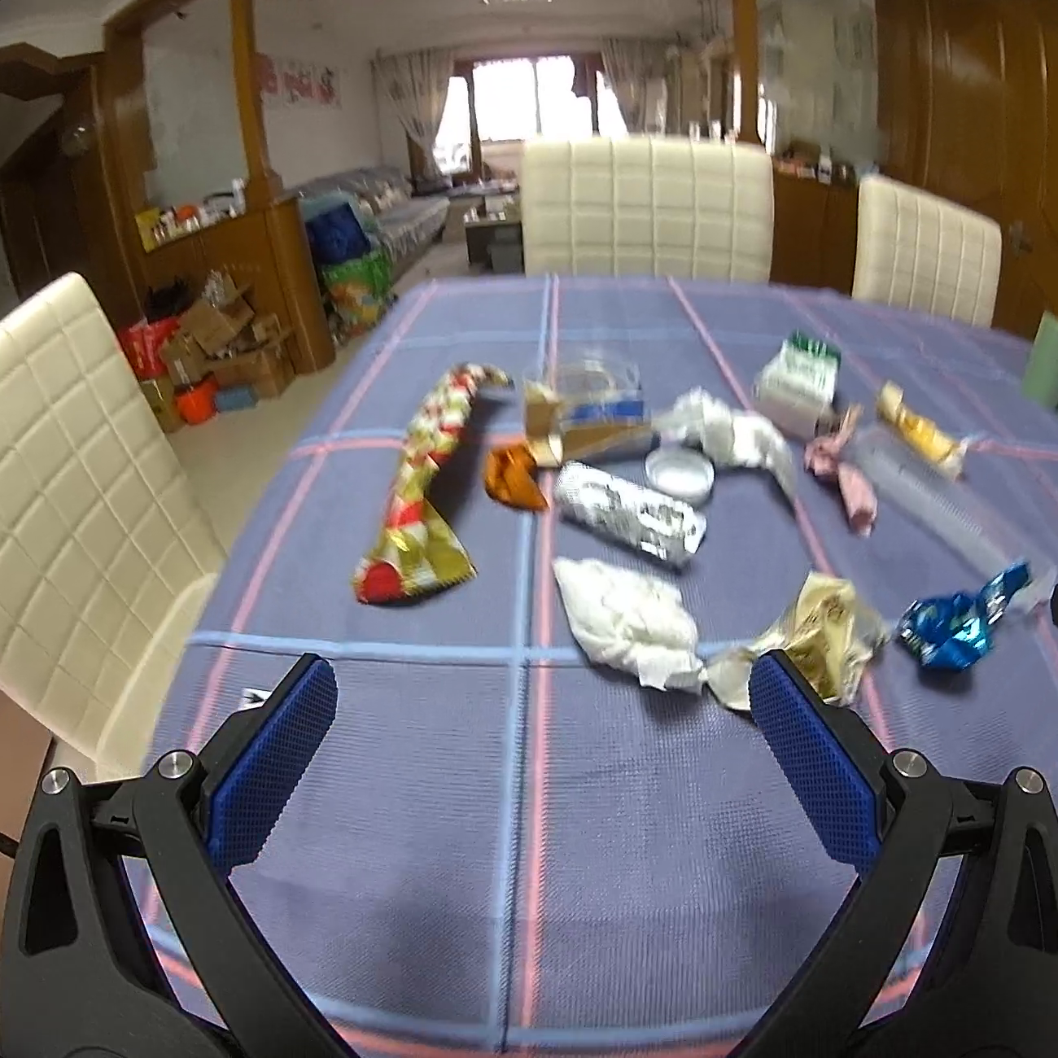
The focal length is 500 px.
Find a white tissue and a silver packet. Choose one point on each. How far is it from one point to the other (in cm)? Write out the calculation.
White tissue: at (631, 622), depth ≈ 19.2 cm
Silver packet: at (636, 516), depth ≈ 24.0 cm
Difference across the image ≈ 4.3 cm
Depth difference = 24.0 - 19.2 = 4.8 cm
Total distance = sqrt(difference across the image^2 + depth difference^2) = sqrt(4.3^2 + 4.8^2) = 6.4 cm
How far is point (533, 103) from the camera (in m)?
4.168
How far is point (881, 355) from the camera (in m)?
0.432
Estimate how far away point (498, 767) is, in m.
0.173
